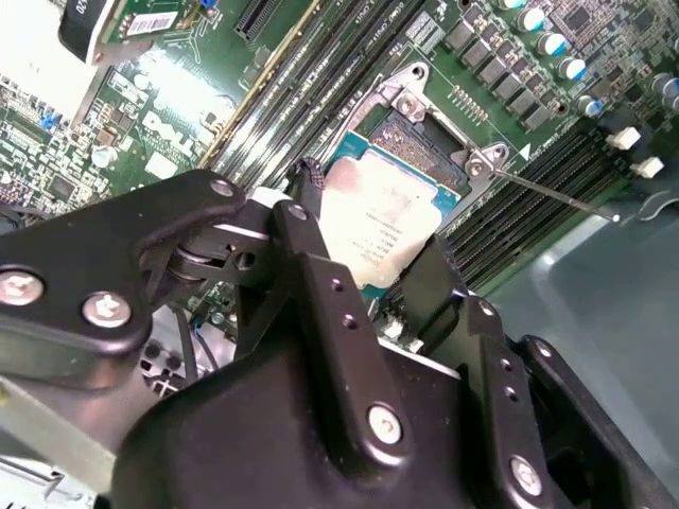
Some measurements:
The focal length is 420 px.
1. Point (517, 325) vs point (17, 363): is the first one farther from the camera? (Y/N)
Y
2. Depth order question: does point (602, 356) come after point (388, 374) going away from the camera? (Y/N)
Y
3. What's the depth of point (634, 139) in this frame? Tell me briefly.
It's about 18.1 cm away.
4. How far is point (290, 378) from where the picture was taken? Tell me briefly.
That's 7.1 cm.
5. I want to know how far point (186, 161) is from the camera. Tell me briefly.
About 21.2 cm.
